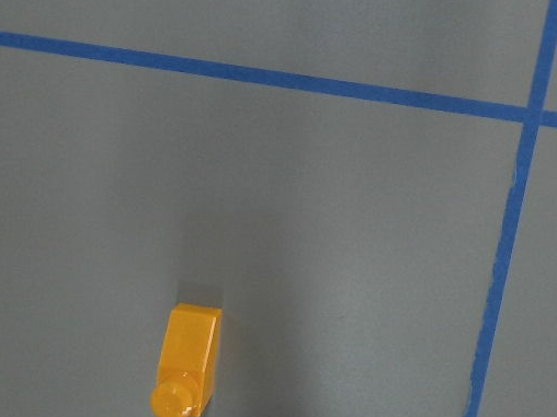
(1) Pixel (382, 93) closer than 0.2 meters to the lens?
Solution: no
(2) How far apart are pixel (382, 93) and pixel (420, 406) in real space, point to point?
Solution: The estimated distance from pixel (420, 406) to pixel (382, 93) is 0.215 meters.
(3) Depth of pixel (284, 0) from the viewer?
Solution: Seen from the camera, pixel (284, 0) lies at a depth of 0.337 meters.
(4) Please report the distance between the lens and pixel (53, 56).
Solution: Measured from the camera, pixel (53, 56) is 0.353 meters away.
